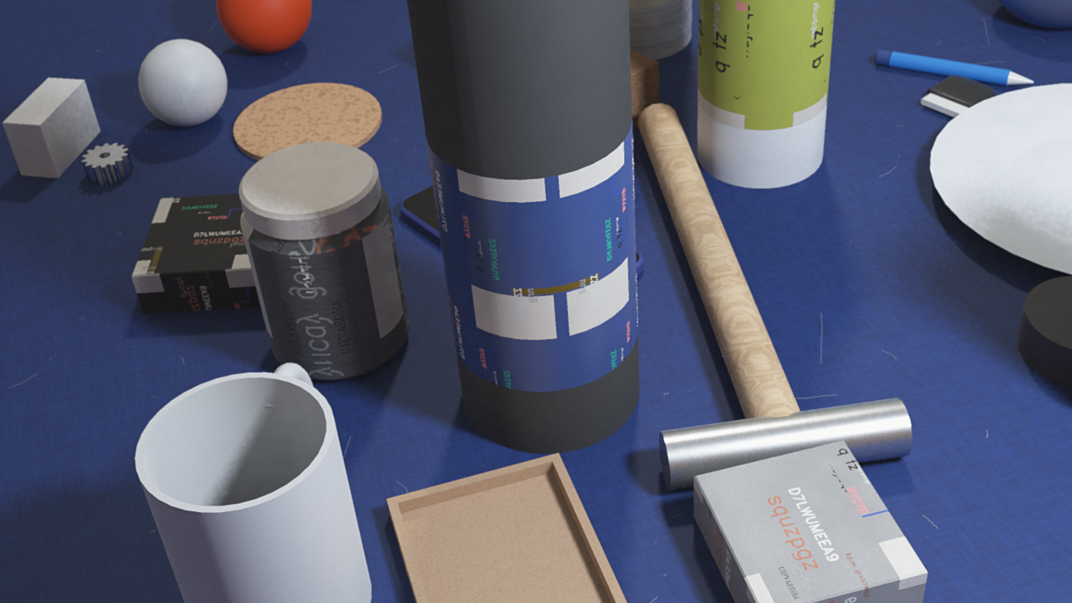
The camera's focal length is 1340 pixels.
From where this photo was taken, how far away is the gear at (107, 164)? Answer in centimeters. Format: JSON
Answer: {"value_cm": 83.9}
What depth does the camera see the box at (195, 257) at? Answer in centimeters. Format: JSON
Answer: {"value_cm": 73.1}
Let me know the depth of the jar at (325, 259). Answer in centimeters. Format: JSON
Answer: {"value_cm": 63.1}
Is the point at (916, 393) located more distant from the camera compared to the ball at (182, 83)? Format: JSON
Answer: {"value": false}
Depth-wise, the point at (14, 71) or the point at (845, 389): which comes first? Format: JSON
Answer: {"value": "point at (845, 389)"}
